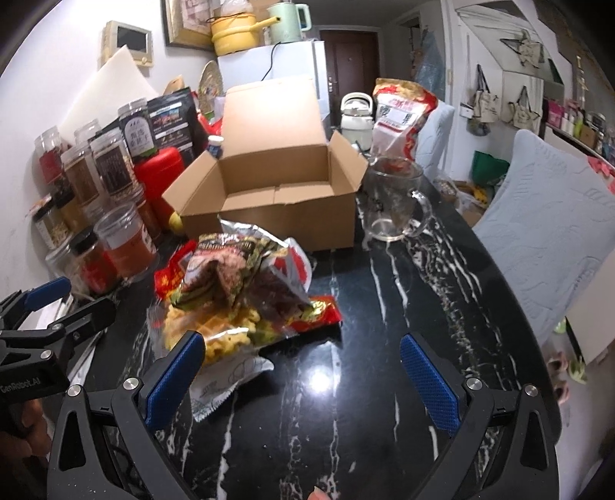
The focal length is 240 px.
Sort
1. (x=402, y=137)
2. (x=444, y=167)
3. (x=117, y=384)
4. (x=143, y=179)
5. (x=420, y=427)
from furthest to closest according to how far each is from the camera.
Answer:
1. (x=444, y=167)
2. (x=402, y=137)
3. (x=143, y=179)
4. (x=117, y=384)
5. (x=420, y=427)

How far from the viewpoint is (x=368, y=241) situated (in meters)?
0.343

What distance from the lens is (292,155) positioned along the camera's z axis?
46.1cm

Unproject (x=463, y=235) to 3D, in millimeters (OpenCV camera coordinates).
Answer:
(275, -47, 336)

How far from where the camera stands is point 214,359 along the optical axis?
0.161 m

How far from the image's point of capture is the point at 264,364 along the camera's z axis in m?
0.187

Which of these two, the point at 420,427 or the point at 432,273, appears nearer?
the point at 420,427

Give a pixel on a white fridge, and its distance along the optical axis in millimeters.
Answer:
(291, 65), 813 millimeters

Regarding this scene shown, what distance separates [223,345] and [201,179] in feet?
1.015

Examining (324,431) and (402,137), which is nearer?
(324,431)

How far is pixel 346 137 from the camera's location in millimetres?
648

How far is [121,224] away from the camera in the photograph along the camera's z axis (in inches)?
10.45

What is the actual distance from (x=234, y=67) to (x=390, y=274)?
116.3 centimetres

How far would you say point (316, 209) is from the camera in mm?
284

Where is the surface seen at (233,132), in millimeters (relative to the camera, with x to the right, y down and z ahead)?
(-154, -291, 457)

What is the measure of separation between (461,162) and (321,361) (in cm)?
231.7

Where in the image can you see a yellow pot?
(234, 32)

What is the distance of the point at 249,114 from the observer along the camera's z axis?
46.4 centimetres

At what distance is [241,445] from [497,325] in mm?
307
